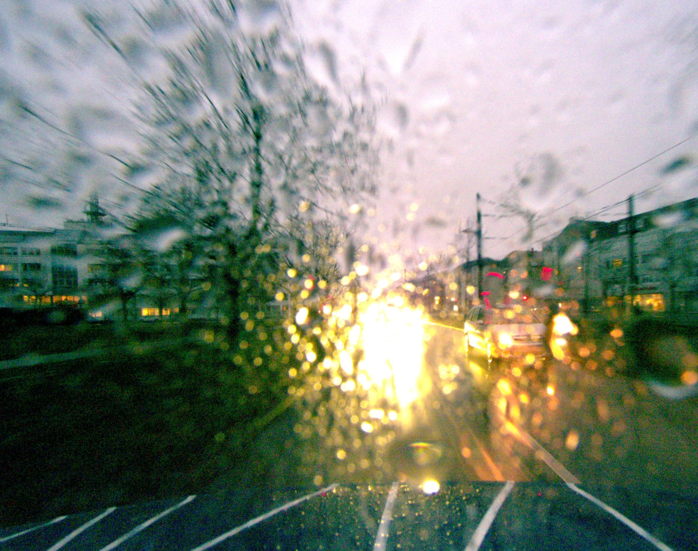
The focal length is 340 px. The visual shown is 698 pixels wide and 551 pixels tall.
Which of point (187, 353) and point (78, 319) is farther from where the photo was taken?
point (78, 319)

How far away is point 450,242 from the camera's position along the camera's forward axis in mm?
25198

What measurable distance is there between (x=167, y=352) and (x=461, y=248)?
61.5 feet

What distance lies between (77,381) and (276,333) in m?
15.6

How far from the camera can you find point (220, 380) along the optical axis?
27.6 ft

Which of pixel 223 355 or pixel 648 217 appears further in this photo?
pixel 648 217

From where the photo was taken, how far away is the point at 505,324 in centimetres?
891

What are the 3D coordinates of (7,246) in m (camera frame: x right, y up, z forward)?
(-74.62, 5.71, 89.13)

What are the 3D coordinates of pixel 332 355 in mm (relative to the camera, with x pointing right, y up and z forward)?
(-454, -2764, 11683)

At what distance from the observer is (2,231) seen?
9104 cm

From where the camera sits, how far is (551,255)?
71143 mm

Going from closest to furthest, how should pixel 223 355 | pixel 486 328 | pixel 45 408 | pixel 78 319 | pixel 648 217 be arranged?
pixel 45 408, pixel 486 328, pixel 223 355, pixel 78 319, pixel 648 217

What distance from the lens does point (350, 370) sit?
31.0 feet

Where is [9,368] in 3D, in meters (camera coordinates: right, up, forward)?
(-10.23, -2.93, 11.87)

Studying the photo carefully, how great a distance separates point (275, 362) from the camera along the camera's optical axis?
10928 millimetres

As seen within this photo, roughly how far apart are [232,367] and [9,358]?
363 inches

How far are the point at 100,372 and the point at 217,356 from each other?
3199 mm

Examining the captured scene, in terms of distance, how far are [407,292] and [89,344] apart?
45.9m

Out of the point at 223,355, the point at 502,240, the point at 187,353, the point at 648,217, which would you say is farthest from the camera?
the point at 648,217

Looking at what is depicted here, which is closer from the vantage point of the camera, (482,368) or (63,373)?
(482,368)

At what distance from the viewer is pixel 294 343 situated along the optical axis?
667 inches

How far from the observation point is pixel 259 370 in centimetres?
958

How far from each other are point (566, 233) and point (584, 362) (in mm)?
77133
